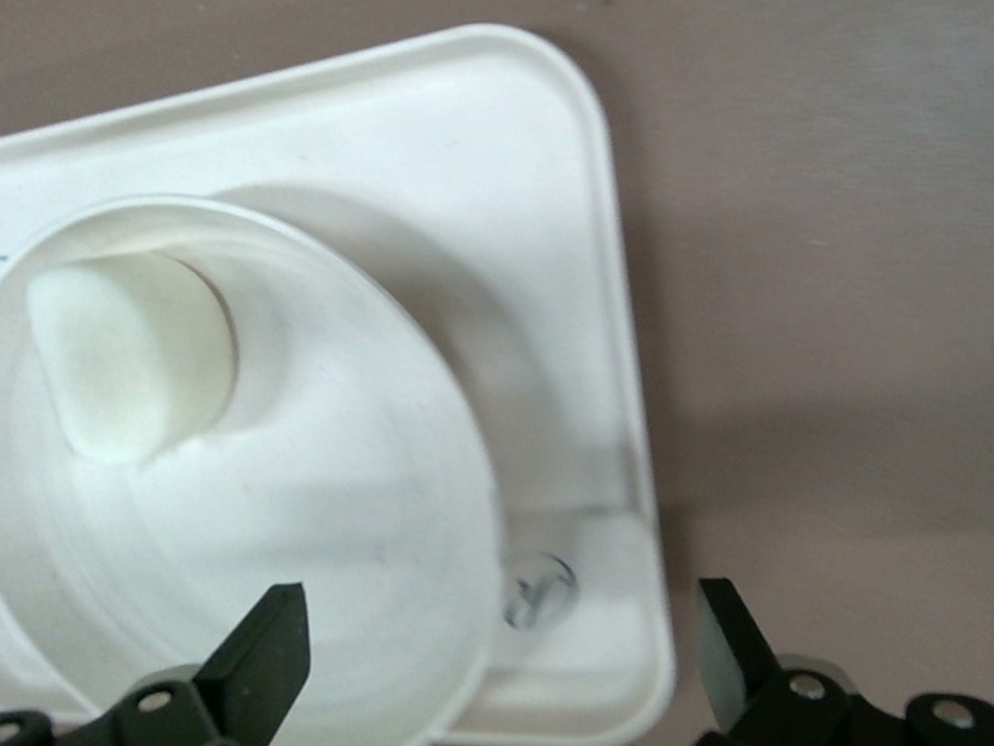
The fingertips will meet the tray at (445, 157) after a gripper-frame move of 1.9 centimetres to the left, 11.2 centimetres up and 4.7 centimetres forward.
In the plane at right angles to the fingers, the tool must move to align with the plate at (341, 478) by 5.9 centimetres to the left and 0.8 centimetres up.
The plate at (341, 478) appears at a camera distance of 22.9 centimetres.
